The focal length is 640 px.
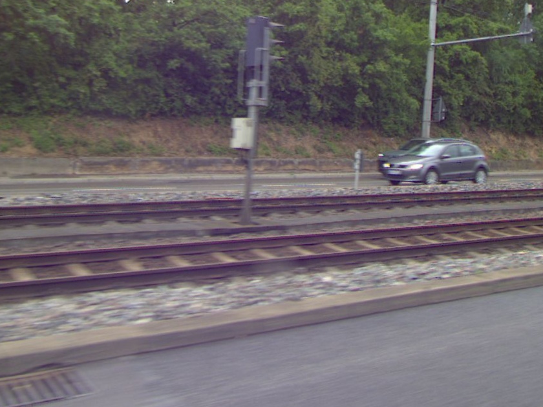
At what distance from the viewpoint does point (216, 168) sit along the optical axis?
23.9 m

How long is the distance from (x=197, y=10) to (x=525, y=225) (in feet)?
49.8

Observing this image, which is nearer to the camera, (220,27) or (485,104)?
(220,27)

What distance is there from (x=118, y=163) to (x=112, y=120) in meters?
2.21

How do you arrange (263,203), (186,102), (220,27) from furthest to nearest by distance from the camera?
1. (186,102)
2. (220,27)
3. (263,203)

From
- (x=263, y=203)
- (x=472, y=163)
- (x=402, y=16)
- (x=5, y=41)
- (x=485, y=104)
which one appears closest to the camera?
(x=263, y=203)

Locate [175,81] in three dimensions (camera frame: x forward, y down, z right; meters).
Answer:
(24.18, -4.54, -3.75)

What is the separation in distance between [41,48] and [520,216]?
49.7ft

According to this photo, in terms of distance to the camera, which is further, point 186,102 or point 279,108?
point 279,108

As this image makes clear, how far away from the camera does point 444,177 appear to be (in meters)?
21.2

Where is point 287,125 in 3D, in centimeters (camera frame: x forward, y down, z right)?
(2760, -330, 65)

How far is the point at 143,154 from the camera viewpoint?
22.3 metres

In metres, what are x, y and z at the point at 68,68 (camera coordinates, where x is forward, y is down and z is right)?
(22.29, -4.71, -7.39)

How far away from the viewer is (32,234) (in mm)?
8331

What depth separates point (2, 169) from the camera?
19.7 m

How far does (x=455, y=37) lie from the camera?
33.4 m

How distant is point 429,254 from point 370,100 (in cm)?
2210

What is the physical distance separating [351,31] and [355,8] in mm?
1026

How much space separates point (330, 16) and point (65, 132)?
42.3 ft

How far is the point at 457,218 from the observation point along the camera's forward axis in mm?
12805

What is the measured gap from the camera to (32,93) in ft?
71.4

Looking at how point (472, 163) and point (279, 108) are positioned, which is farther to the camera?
point (279, 108)

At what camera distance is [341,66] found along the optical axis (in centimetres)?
2775
